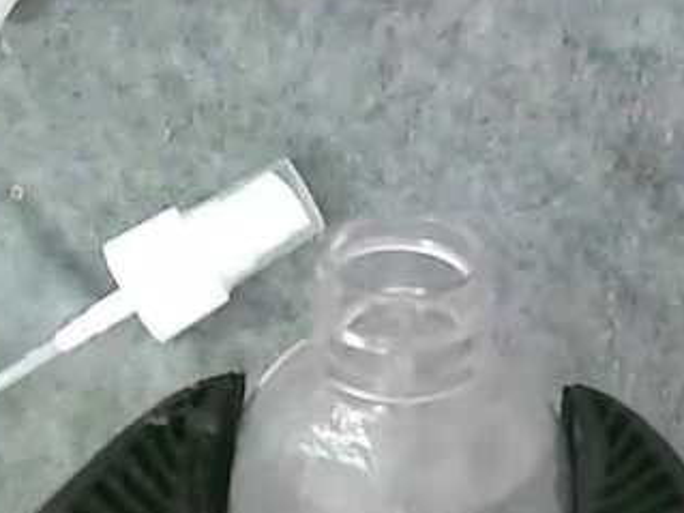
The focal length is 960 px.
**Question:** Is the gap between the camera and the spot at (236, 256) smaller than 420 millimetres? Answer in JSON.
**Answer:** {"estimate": true}

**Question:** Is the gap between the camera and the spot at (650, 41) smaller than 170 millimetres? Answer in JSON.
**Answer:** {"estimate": false}

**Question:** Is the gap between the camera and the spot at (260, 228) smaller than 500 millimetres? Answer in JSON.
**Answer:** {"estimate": true}

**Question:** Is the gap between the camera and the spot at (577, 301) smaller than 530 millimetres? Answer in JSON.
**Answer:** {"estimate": true}

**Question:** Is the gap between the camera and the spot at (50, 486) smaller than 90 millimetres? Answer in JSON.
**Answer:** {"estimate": false}

